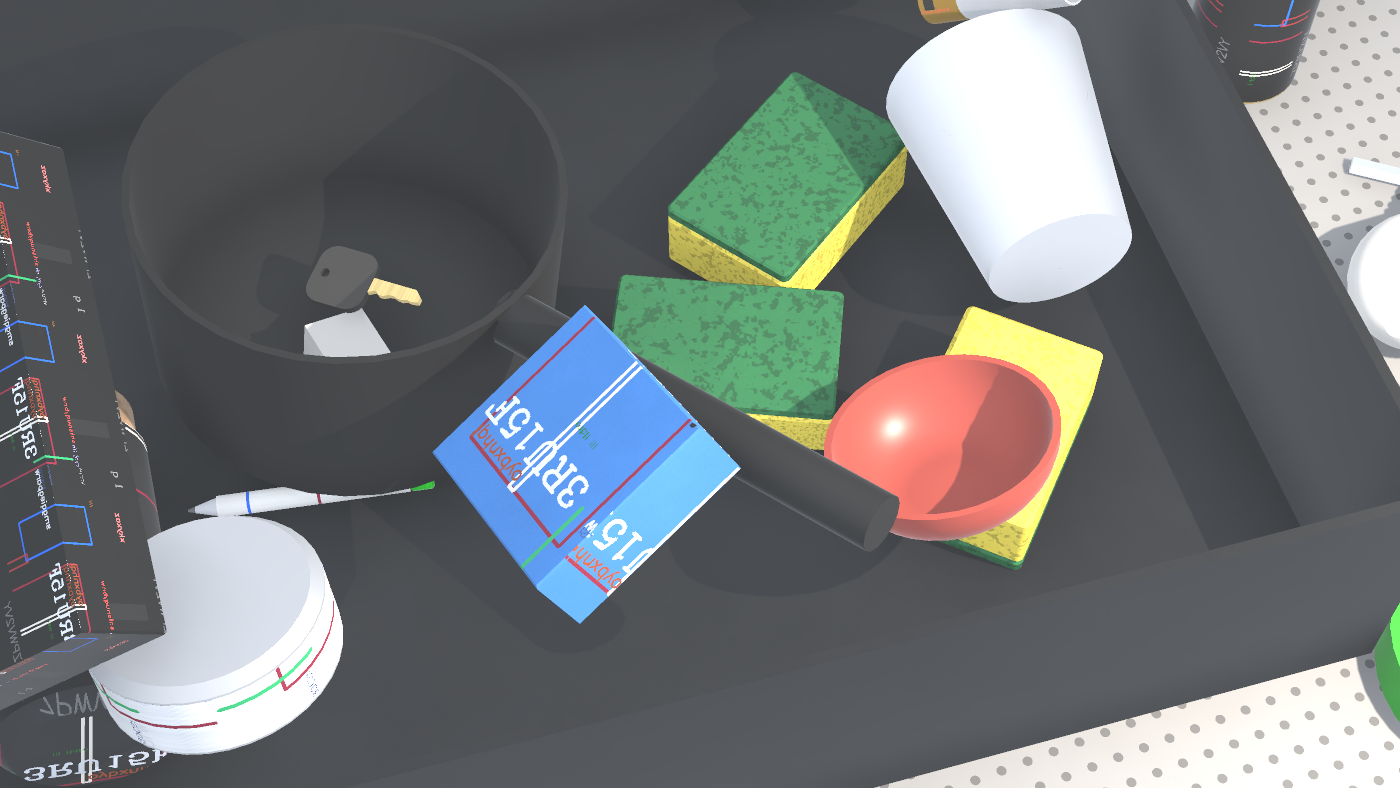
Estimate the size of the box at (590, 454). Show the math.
True size ≈ 7.7 cm
Edge pixels: (501, 542), (662, 386)
Apparent size = √((662 − 501)² + (542 − 386)²) = 224 px
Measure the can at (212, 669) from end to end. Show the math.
True size ≈ 8.6 cm
Edge pixels: (175, 752), (278, 523)
Apparent size = √((278 − 175)² + (752 − 523)²) = 251 px
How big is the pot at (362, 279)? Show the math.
True size ≈ 19.2 cm
Edge pixels: (309, 26), (406, 488)
Apparent size = √((406 − 309)² + (488 − 26)²) = 472 px
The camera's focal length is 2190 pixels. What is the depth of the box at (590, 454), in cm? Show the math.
Depth = focal length × true size / apparent size = 2190 × 7.7 / 224 = 75.3 cm
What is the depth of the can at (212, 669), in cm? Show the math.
Depth = focal length × true size / apparent size = 2190 × 8.6 / 251 = 75.0 cm
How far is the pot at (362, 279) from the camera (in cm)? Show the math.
Depth = focal length × true size / apparent size = 2190 × 19.2 / 472 = 89.1 cm
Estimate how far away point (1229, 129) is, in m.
0.855
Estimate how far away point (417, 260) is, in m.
0.938
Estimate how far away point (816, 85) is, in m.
0.958
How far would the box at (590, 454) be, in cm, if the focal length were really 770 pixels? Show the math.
Depth = focal length × true size / apparent size = 770 × 7.7 / 224 = 26.5 cm
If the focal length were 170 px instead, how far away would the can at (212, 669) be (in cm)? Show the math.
Depth = focal length × true size / apparent size = 170 × 8.6 / 251 = 5.8 cm
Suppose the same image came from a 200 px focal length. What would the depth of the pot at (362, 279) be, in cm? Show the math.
Depth = focal length × true size / apparent size = 200 × 19.2 / 472 = 8.1 cm
